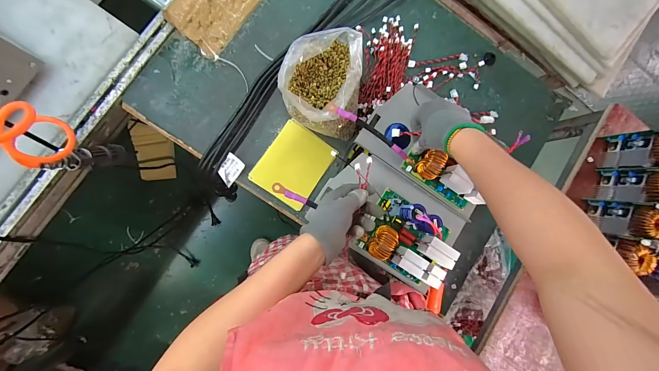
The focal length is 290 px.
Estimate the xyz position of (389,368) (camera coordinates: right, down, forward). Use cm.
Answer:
(4.3, 13.0, 20.5)

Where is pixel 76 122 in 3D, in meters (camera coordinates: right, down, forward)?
(-0.480, -0.119, 0.549)

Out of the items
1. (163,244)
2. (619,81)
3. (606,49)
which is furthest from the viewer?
(619,81)

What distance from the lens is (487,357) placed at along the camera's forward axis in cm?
59.0

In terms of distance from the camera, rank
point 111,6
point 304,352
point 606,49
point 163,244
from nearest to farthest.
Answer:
point 304,352 → point 606,49 → point 111,6 → point 163,244

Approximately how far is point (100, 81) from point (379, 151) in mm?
552

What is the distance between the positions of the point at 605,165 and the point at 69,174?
3.735 ft

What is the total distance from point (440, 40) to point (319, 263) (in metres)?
0.60

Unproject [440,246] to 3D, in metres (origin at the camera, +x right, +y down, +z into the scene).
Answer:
(0.187, 0.102, 0.485)

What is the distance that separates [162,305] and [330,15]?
1.25 metres

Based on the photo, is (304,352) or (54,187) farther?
(54,187)

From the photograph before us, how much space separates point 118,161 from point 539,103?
3.190 feet

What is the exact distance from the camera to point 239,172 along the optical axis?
23.24 inches

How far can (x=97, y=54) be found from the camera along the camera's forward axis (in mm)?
558

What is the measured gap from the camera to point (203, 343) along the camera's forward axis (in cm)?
30.5

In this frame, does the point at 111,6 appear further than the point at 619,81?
No

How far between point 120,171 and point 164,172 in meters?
0.15

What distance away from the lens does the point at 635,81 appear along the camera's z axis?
5.252ft

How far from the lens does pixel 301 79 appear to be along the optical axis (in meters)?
0.53

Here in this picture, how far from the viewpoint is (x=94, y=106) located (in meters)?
0.55

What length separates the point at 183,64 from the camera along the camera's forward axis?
58.4 centimetres

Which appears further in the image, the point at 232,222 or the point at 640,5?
the point at 232,222

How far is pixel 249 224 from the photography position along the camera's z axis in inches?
50.24
